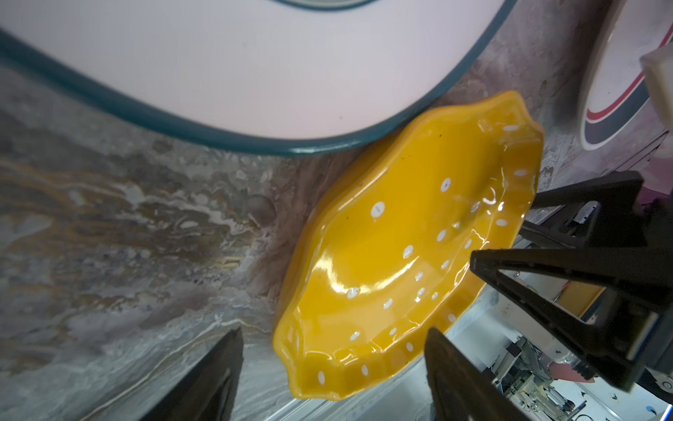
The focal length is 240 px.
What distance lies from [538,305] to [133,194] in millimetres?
195

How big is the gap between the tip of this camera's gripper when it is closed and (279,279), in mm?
38

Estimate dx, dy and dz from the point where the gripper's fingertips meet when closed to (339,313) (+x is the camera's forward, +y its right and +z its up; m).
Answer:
(0.047, 0.003, -0.009)

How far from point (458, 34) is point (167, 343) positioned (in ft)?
0.534

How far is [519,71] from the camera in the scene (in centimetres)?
13.7

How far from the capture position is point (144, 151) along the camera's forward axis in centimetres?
6.8

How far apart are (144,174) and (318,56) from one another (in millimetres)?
61

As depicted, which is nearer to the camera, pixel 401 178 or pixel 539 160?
pixel 401 178

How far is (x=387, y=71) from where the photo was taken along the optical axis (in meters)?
0.079

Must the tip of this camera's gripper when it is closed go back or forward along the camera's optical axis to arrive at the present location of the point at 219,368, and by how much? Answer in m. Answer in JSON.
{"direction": "back", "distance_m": 0.018}

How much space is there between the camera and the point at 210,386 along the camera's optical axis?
7.2 cm

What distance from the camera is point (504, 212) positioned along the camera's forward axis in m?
0.174

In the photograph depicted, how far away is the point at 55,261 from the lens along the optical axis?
0.069 metres

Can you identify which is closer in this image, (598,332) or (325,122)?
(325,122)

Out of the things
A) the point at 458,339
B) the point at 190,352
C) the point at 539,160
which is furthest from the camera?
the point at 458,339

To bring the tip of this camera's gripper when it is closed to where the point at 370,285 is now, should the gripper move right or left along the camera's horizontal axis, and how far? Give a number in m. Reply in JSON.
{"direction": "right", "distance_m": 0.023}

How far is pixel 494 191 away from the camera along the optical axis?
0.163 metres

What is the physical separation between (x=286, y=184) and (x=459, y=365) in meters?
0.082

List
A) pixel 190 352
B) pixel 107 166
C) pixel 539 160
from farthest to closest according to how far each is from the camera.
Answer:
pixel 539 160 → pixel 190 352 → pixel 107 166

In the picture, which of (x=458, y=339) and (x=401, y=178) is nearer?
(x=401, y=178)

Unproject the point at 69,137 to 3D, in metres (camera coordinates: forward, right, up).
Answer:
(0.059, -0.066, 0.016)

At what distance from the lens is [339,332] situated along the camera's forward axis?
0.150 m

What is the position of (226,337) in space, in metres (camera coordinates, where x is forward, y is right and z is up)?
(0.087, -0.040, -0.045)

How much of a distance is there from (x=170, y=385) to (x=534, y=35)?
0.827ft

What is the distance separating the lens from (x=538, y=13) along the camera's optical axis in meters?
0.123

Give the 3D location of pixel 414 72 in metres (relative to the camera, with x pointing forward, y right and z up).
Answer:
(0.083, 0.028, 0.044)

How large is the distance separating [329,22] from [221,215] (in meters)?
0.069
